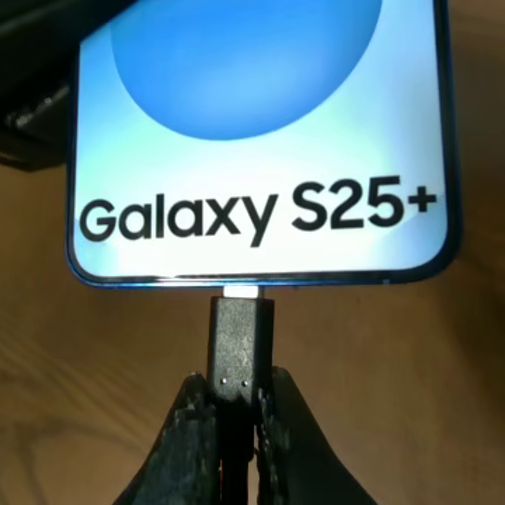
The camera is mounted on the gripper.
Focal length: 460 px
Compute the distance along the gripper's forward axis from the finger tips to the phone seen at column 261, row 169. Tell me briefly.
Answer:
1.0 cm.
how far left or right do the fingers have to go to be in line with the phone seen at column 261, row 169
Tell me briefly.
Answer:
Probably 0.6 cm right.
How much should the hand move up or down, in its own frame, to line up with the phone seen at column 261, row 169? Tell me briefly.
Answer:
Around 5.0 cm up, I think.
